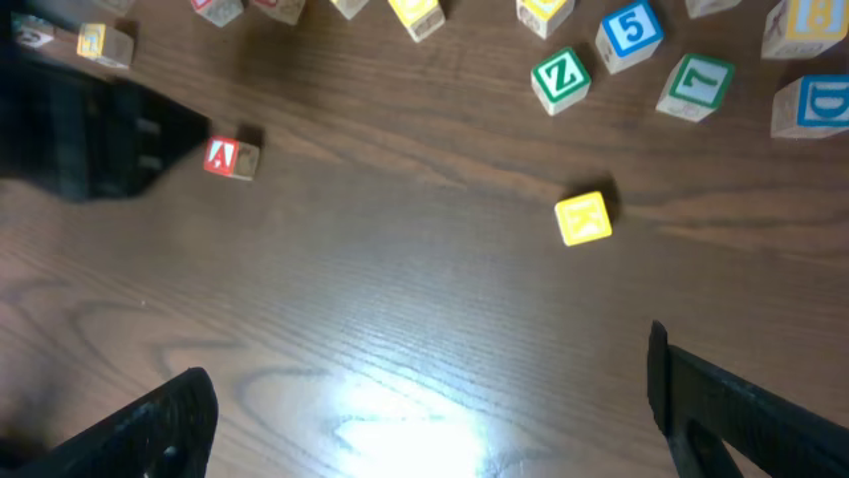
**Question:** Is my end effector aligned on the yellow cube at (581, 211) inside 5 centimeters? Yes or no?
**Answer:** No

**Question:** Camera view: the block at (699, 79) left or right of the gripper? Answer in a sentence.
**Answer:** To bring the tool in line with the block at (699, 79), nudge it right.

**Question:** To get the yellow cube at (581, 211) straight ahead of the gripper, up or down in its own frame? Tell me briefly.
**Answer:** Shift down.

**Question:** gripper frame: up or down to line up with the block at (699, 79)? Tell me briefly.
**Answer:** It's up.

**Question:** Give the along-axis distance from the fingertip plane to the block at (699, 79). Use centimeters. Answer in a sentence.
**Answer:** In the pointing direction, the distance still to close between the jaws and the block at (699, 79) is 22 centimeters.

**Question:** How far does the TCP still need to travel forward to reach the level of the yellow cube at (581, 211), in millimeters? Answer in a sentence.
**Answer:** Only counting the approach direction, the yellow cube at (581, 211) is forward of the fingertip plane by 198 millimeters.

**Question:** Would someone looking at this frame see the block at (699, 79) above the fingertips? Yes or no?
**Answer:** Yes.

